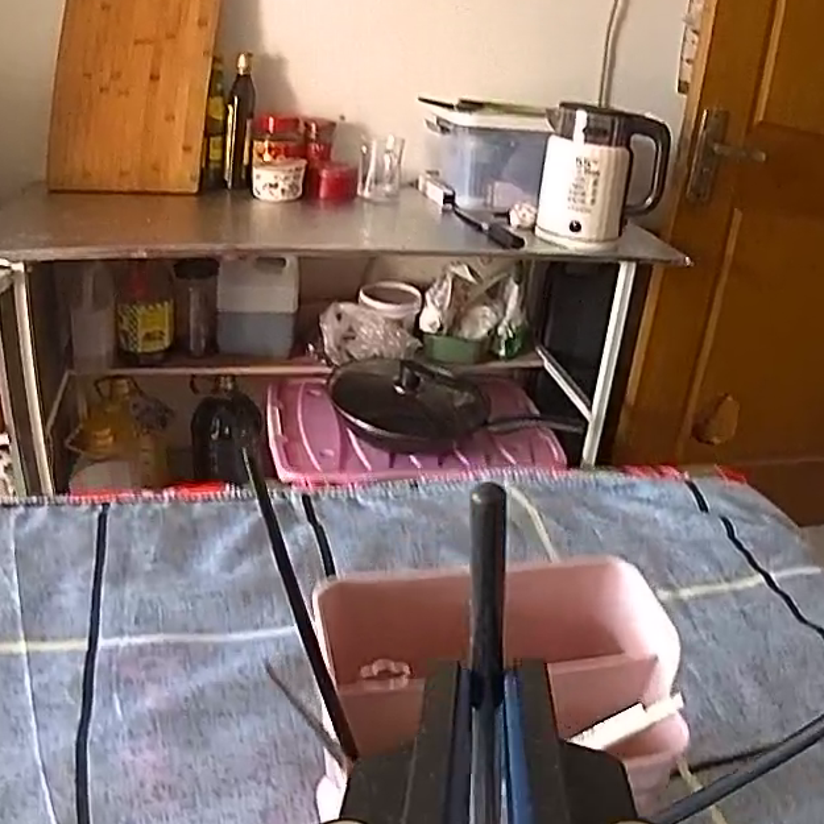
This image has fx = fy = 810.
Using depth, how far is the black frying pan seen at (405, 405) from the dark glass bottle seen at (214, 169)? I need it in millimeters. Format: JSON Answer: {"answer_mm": 601}
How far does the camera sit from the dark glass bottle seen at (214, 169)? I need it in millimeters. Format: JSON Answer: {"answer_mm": 1423}
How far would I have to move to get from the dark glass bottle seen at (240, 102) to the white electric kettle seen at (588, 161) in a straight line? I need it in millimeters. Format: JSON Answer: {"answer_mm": 679}
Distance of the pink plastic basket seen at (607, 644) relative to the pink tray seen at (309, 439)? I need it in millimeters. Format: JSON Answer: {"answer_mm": 1155}
